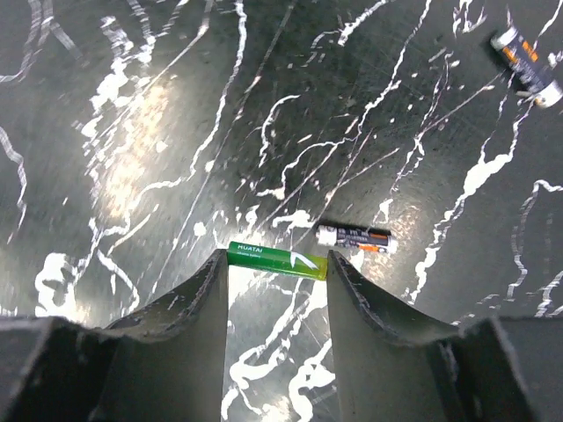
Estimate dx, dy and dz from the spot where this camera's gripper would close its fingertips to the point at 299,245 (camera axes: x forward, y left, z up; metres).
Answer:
(0.045, -0.010, 0.002)

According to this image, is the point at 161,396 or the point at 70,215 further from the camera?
the point at 70,215

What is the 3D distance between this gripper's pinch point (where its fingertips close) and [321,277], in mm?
34

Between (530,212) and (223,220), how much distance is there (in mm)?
168

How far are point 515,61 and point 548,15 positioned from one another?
27 millimetres

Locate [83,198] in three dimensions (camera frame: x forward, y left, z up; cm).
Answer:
(18.7, 11.0, 0.9)

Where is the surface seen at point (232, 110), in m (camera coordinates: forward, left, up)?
(0.172, 0.026, 0.052)

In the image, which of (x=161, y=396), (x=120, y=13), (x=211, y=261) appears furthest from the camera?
(x=120, y=13)

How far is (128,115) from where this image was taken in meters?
0.173

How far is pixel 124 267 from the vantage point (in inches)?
7.87

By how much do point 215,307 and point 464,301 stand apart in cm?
17.4

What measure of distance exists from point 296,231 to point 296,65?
0.281ft

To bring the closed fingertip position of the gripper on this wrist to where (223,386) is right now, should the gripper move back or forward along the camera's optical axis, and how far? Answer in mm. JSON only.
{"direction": "back", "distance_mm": 56}

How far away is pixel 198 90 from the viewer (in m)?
0.169

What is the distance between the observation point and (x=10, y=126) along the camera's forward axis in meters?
0.176

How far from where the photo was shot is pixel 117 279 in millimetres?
202

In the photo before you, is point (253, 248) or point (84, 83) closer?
point (253, 248)

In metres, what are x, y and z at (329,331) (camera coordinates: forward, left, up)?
(0.100, -0.013, -0.034)

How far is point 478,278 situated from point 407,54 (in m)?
0.131

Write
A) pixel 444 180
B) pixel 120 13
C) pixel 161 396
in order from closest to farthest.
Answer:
pixel 161 396, pixel 120 13, pixel 444 180

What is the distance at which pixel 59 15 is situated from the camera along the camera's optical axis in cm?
16.0

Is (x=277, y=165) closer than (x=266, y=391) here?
Yes

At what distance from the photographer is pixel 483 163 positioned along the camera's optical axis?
0.179 metres

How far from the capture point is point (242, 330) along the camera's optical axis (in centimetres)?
21.2

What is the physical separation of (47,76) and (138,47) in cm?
4.8

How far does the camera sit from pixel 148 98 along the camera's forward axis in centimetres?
17.1

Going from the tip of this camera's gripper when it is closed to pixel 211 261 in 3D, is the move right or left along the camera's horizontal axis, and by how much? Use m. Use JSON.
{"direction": "left", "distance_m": 0.025}
